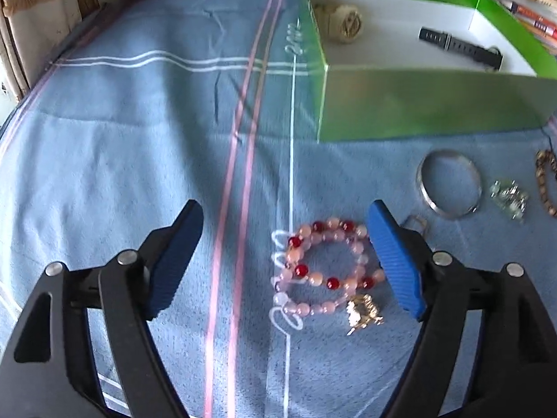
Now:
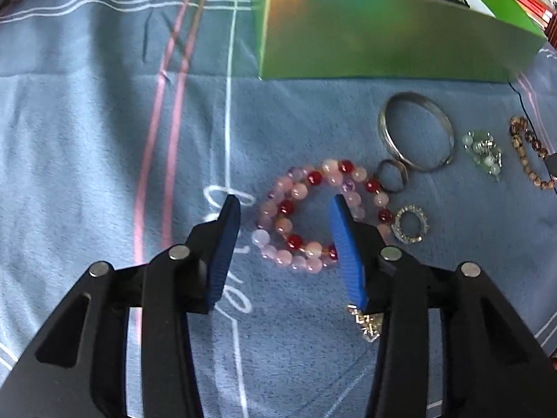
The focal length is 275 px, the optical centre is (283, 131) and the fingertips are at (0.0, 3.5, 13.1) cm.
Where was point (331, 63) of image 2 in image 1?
[377, 127]
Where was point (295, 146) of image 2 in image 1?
[345, 199]
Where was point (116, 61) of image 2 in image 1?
[192, 119]
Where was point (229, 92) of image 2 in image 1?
[292, 153]
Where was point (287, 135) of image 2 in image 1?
[340, 190]
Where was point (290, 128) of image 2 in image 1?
[342, 184]
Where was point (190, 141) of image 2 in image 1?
[260, 193]
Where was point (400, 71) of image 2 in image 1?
[437, 129]
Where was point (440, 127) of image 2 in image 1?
[470, 178]
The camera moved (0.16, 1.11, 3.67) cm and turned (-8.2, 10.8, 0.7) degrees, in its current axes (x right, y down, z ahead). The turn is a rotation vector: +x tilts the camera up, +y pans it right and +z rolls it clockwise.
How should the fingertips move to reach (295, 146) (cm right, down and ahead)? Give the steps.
Same point in image 1: (345, 199)
Lens distortion: too large to triangulate
Depth ≈ 15.5 cm
Right of the camera = (x − centre x) × depth / focal length = (295 − 283) × 15.5 / 275 = 0.7 cm
Down from the camera = (y − centre y) × depth / focal length = (146 − 131) × 15.5 / 275 = 0.8 cm
Offset = (right, down, depth) − fingertips = (0.7, 0.8, 15.5) − (0.0, 3.5, 13.1) = (0.7, -2.7, 2.4) cm
Would closing now pinch that exact spot? no
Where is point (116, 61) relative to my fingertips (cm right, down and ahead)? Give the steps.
Same point in image 1: (192, 119)
Lens distortion: too large to triangulate
Depth ≈ 17.2 cm
Right of the camera ≈ -12.4 cm
Down from the camera ≈ -5.2 cm
Offset = (right, down, depth) − fingertips = (-12.4, -5.2, 17.2) − (0.0, 3.5, 13.1) = (-12.4, -8.7, 4.1) cm
Would closing now pinch that exact spot? no
